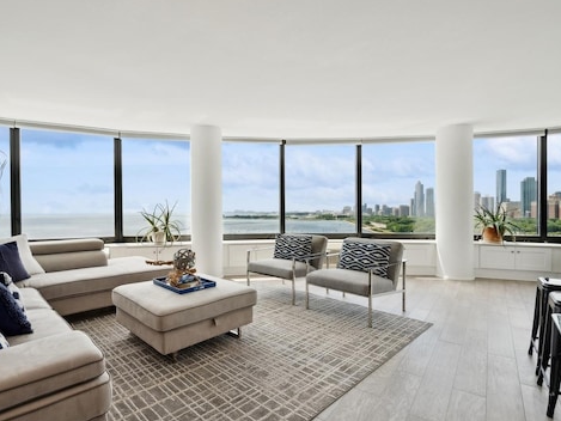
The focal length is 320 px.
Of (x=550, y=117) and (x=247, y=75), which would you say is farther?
(x=550, y=117)

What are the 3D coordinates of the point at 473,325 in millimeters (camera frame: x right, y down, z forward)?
(1936, 1185, 3436)

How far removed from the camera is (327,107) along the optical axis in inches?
168

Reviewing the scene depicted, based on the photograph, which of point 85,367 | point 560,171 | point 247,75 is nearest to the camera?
point 85,367

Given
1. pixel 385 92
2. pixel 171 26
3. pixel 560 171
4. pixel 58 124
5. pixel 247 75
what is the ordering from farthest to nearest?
pixel 560 171
pixel 58 124
pixel 385 92
pixel 247 75
pixel 171 26

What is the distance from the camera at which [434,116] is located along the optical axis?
4.94 m

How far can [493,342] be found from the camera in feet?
9.87

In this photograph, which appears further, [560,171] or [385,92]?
[560,171]

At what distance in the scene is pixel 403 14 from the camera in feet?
7.52

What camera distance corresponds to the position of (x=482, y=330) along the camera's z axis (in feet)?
10.8

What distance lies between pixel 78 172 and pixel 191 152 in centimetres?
196

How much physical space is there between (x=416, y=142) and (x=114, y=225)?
582 centimetres

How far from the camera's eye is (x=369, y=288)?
328 cm

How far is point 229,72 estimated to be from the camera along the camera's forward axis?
311 cm

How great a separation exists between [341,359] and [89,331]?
2363 mm

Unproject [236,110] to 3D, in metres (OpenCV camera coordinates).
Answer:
(-0.63, -1.37, 4.36)

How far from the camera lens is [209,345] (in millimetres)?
2689

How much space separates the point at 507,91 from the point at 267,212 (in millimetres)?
3953

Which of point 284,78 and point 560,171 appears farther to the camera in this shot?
point 560,171

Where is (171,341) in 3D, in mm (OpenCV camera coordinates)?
(-844, 1007, 2326)

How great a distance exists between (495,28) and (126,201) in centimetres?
534

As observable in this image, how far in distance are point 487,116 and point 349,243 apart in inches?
114

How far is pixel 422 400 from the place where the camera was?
2.06m
